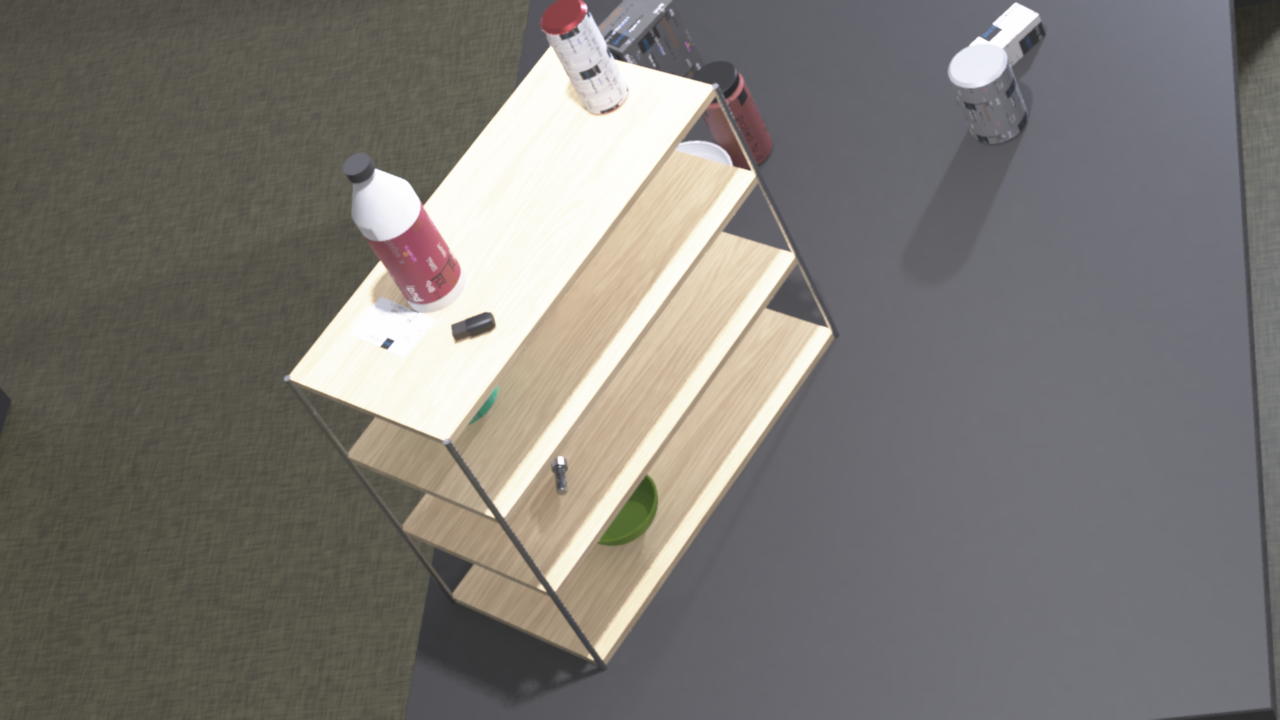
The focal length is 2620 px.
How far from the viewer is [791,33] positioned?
137.70 inches

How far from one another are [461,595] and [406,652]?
1.108 meters

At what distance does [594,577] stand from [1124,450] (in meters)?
0.623

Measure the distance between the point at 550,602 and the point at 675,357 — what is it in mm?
320

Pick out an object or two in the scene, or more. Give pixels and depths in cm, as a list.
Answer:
- can [584, 56]: 279.0 cm

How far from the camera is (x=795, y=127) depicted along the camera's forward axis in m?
3.384

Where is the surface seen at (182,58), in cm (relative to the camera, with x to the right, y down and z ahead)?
(-93.6, -61.7, 535.5)

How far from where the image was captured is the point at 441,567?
3.135 metres

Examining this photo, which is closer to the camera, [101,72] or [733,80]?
[733,80]

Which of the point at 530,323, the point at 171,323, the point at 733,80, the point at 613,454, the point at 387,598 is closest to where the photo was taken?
the point at 530,323

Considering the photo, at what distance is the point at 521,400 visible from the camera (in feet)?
9.313

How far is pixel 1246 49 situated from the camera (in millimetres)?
4314

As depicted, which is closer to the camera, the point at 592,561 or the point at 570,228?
the point at 570,228

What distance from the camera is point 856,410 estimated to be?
10.020 feet

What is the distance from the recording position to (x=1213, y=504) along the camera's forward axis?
9.174 ft

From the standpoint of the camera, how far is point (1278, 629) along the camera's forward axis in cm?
362.3

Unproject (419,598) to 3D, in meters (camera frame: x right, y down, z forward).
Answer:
(-0.356, 0.385, 4.222)

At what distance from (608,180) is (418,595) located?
1.579m
